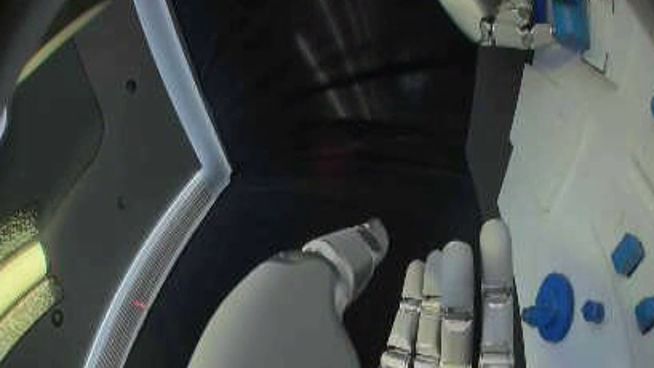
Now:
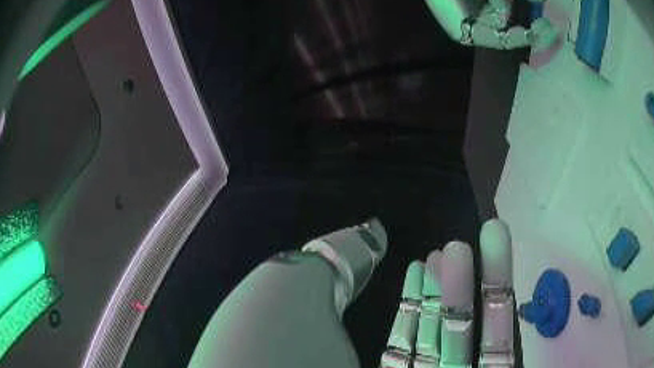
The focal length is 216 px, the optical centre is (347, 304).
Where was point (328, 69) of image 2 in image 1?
[330, 69]
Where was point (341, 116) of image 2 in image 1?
[343, 116]
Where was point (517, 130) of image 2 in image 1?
[520, 131]
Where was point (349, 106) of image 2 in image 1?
[351, 106]
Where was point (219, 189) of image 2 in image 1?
[222, 189]
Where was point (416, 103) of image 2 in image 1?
[418, 103]
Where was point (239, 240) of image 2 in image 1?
[240, 241]
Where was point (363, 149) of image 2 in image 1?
[365, 150]
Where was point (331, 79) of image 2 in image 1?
[334, 79]
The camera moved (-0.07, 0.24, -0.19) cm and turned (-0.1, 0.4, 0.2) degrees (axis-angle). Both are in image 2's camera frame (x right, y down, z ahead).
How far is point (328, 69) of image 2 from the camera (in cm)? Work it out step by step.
In image 1: (330, 69)
Lens distortion: too large to triangulate
Depth ≈ 70.9 cm
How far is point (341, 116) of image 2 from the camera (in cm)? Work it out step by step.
In image 1: (343, 116)
Lens distortion: too large to triangulate
Depth ≈ 84.5 cm
